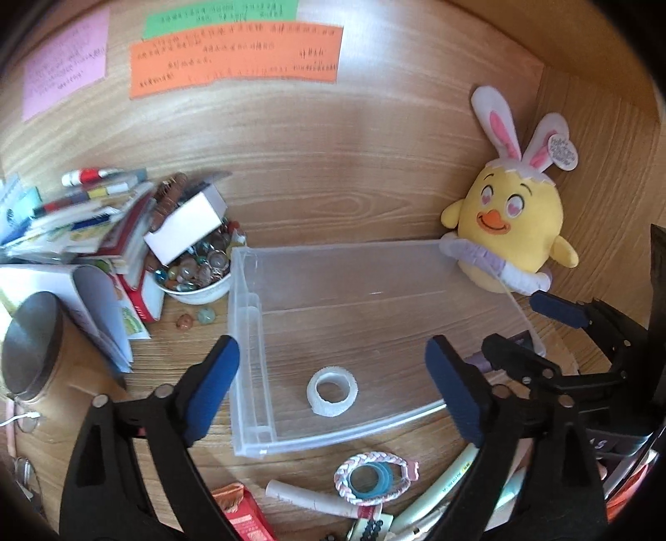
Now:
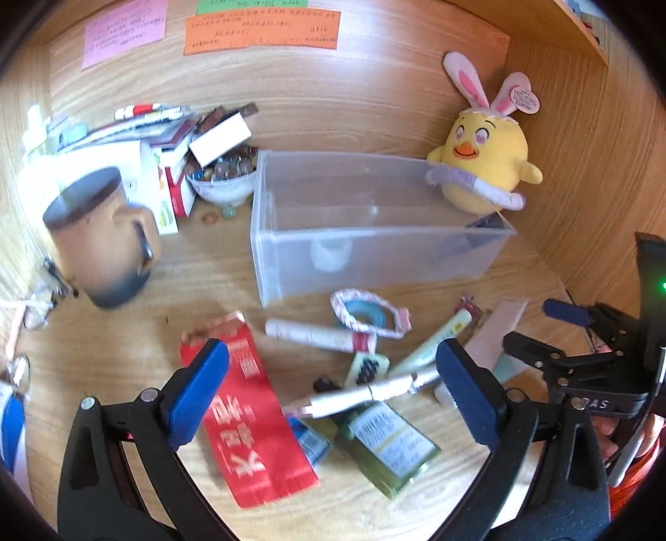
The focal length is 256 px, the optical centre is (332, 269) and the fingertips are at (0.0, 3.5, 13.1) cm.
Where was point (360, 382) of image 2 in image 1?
[364, 540]
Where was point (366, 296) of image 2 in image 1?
[373, 457]
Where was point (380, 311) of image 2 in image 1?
[387, 468]
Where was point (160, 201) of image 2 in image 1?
[122, 309]
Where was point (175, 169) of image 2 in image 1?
[131, 274]
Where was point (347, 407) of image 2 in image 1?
out of view
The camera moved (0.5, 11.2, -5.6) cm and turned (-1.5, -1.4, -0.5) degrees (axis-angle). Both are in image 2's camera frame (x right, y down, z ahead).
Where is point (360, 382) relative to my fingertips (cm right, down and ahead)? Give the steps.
Match in image 1: (364, 540)
Lens distortion: too large to triangulate
Depth ~ 16.1 cm
Right of the camera ~ 1.9 cm
Down from the camera ~ 7.7 cm
From the fingertips = (right, down, depth) - fingertips = (1.9, 7.7, 16.1) - (0.0, 3.5, 13.1) = (1.9, 4.2, 3.0) cm
Between the fingers? no
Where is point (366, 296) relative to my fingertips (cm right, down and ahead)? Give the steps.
Match in image 1: (373, 457)
Lens distortion: too large to triangulate
Depth ~ 20.7 cm
Right of the camera = (x - centre x) * depth / focal length = (366 - 332) * 20.7 / 256 = 2.7 cm
Down from the camera = (y - centre y) * depth / focal length = (296 - 269) * 20.7 / 256 = 2.2 cm
From the fingertips = (right, down, depth) - fingertips = (2.7, 2.2, 20.7) - (0.0, 3.5, 13.1) = (2.7, -1.3, 7.6) cm
Between the fingers? no
